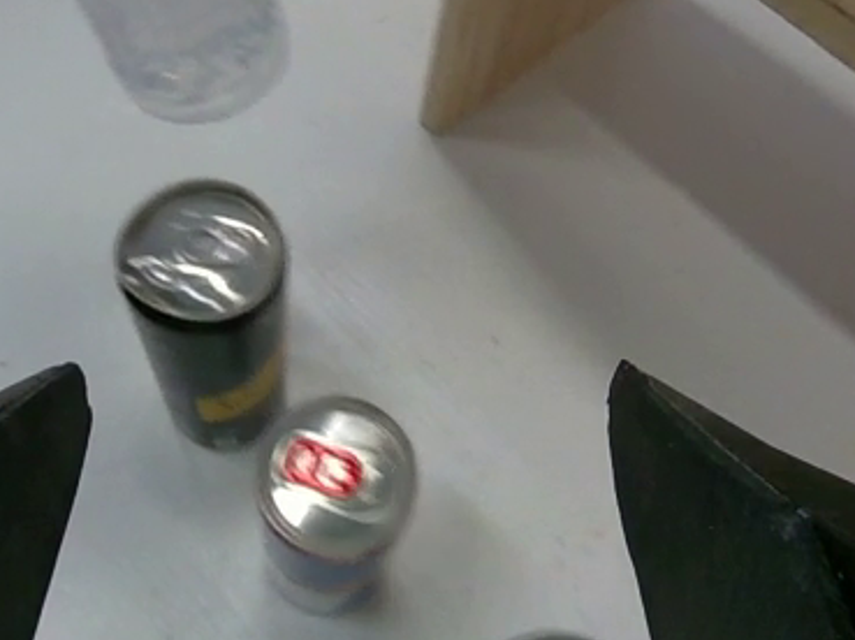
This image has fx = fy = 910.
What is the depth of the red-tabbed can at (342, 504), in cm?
28.0
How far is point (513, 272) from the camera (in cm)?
47.5
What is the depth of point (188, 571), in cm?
39.4
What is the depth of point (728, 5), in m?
0.574
